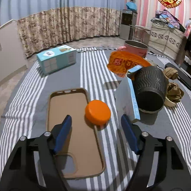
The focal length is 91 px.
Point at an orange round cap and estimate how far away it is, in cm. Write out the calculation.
Pixel: (97, 112)
Opposite edges: (86, 106), (109, 119)
Span in the image = √((109 − 86)² + (119 − 106)²) = 26 px
True span ≈ 3.9 cm
Depth = focal length × true span ÷ span in the image = 91 × 3.9 ÷ 26 = 13.6 cm
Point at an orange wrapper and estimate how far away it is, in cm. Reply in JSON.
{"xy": [125, 63], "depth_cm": 16.3}
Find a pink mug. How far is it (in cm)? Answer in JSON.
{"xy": [136, 47], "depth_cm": 20.6}
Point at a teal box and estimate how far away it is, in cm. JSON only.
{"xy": [56, 58], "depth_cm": 21.1}
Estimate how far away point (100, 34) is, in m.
2.260
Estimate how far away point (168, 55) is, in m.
1.392
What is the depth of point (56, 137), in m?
0.069
